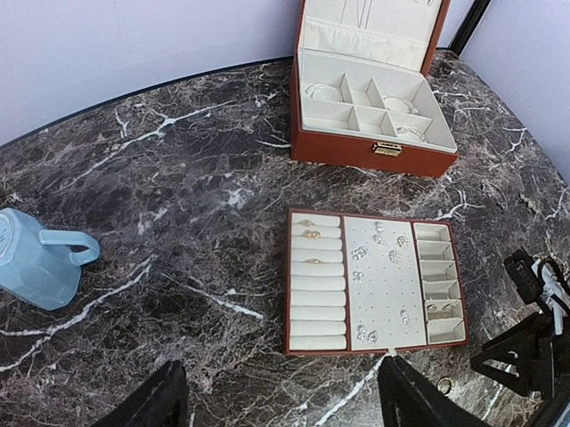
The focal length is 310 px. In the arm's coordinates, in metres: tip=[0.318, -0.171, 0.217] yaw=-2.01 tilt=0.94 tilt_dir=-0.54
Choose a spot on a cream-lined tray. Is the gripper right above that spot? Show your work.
Cream-lined tray: at (375, 286)
Where the gripper would land: (253, 373)
Error right in the picture: about 0.125 m
Error up in the picture: about 0.085 m
Picture right, in the arm's axes = (cos(yaw), sin(yaw)) = (cos(-2.01), sin(-2.01)) = (-0.425, -0.905)
Picture up, in the arm's axes = (-sin(yaw), cos(yaw)) = (0.905, -0.425)
Move = error right * picture right + error up * picture up = 0.125 * (-0.425, -0.905) + 0.085 * (0.905, -0.425) = (0.024, -0.149) m
Target = tip + move = (0.318, -0.171) + (0.024, -0.149) = (0.342, -0.320) m
Distance to move = sqrt(0.024^2 + (-0.149)^2) = 0.151 m
Lined up (within 0.02 m)? 0.151 >= 0.02, so no
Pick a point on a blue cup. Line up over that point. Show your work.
Blue cup: at (40, 267)
Where the gripper would land: (253, 373)
Error right in the picture: about -0.202 m
Error up in the picture: about 0.068 m
Picture right, in the arm's axes = (cos(yaw), sin(yaw)) = (cos(-2.01), sin(-2.01)) = (-0.425, -0.905)
Picture up, in the arm's axes = (-sin(yaw), cos(yaw)) = (0.905, -0.425)
Move = error right * picture right + error up * picture up = -0.202 * (-0.425, -0.905) + 0.068 * (0.905, -0.425) = (0.147, 0.154) m
Target = tip + move = (0.318, -0.171) + (0.147, 0.154) = (0.465, -0.017) m
Distance to move = sqrt(0.147^2 + 0.154^2) = 0.213 m
Already lined up (within 0.02 m)? 0.213 >= 0.02, so no
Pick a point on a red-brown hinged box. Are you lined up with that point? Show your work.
Red-brown hinged box: at (367, 111)
Where the gripper would land: (253, 373)
Error right in the picture: about 0.153 m
Error up in the picture: about 0.339 m
Picture right, in the arm's axes = (cos(yaw), sin(yaw)) = (cos(-2.01), sin(-2.01)) = (-0.425, -0.905)
Picture up, in the arm's axes = (-sin(yaw), cos(yaw)) = (0.905, -0.425)
Move = error right * picture right + error up * picture up = 0.153 * (-0.425, -0.905) + 0.339 * (0.905, -0.425) = (0.242, -0.283) m
Target = tip + move = (0.318, -0.171) + (0.242, -0.283) = (0.560, -0.454) m
Distance to move = sqrt(0.242^2 + (-0.283)^2) = 0.372 m
Lined up (within 0.02 m)? 0.372 >= 0.02, so no
